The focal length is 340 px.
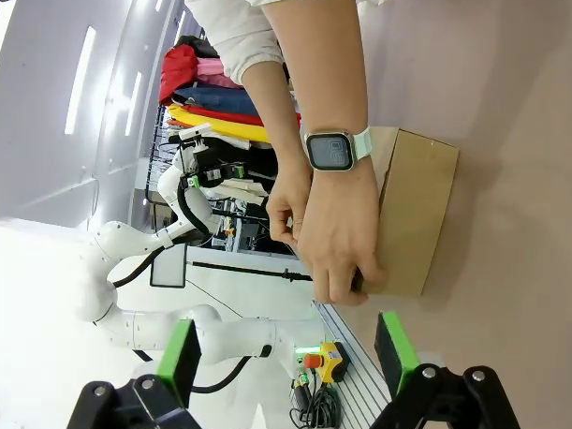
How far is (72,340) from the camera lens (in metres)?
1.467

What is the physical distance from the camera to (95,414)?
0.248 feet

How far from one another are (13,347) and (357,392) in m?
1.926

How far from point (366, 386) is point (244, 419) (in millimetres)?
874

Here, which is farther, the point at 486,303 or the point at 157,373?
the point at 486,303

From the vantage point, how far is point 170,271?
112.1cm

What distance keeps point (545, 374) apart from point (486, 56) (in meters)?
0.321

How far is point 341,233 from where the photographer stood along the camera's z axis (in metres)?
0.335

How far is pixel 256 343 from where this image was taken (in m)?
0.862

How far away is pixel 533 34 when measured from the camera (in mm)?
231

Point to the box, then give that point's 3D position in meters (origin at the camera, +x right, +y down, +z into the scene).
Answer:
[417,209], at (0.142, -0.006, 0.350)

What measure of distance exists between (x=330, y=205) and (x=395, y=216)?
7.4 centimetres

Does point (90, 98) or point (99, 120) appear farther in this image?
point (99, 120)

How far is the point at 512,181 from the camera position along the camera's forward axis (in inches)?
10.46

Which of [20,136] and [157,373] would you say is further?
[20,136]

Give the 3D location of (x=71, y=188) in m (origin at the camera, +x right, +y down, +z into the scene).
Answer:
(-2.249, -0.287, 3.066)

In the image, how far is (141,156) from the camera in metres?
5.852

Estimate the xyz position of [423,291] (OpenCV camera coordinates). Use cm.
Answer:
(16.5, 9.1, 37.6)
